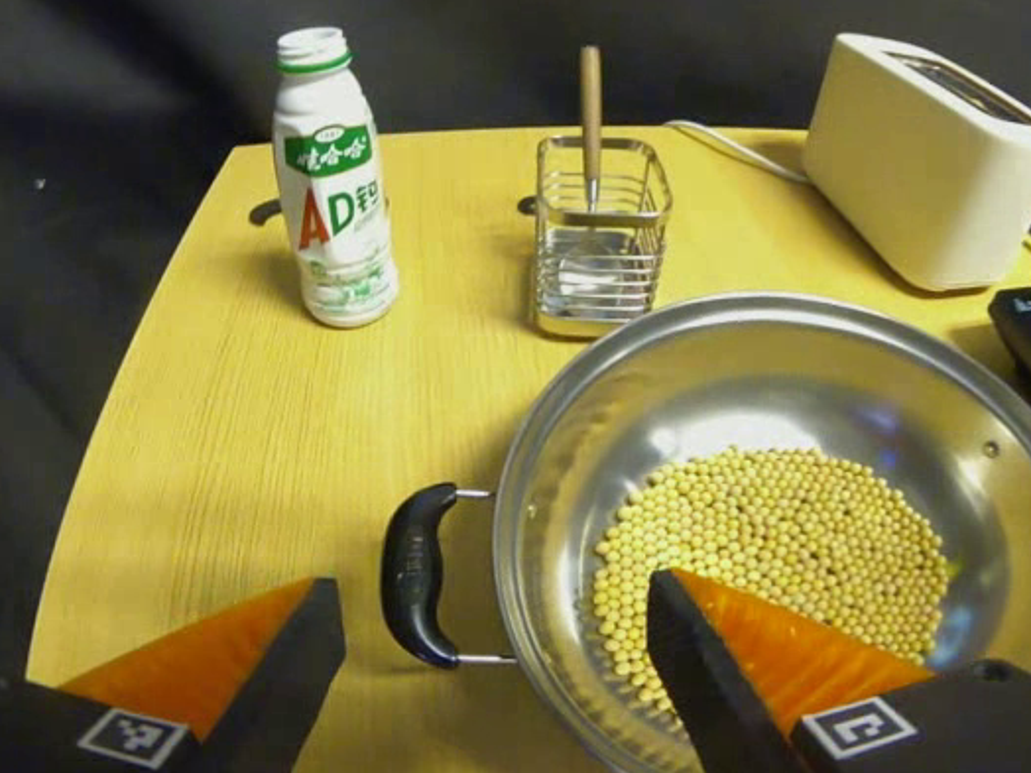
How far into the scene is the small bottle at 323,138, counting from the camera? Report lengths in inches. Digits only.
12.1
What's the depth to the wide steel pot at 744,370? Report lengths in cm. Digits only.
29.1
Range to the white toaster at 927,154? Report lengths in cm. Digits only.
37.8
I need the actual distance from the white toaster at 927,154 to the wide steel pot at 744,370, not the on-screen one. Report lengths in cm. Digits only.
27.9
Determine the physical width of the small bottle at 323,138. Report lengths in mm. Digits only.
56
